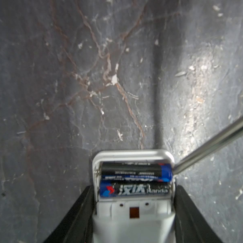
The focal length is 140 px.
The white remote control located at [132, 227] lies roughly 0.016 meters from the fingertips.
